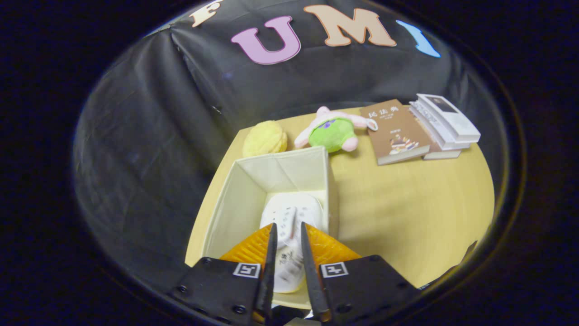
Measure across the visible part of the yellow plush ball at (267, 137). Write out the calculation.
Actual size: about 14.7 cm
Edge pixels: (243, 141), (287, 134)
Apparent size = sqrt((287 - 243)^2 + (141 - 134)^2) = 45 px
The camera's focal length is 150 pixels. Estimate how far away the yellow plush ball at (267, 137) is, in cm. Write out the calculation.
Depth = focal length * actual size / apparent size = 150 * 14.7 / 45 = 49.0 cm
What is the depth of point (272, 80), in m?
0.617
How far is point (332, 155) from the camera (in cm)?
43.5
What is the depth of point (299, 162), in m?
0.276
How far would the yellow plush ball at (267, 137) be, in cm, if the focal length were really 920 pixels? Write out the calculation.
Depth = focal length * actual size / apparent size = 920 * 14.7 / 45 = 300.5 cm
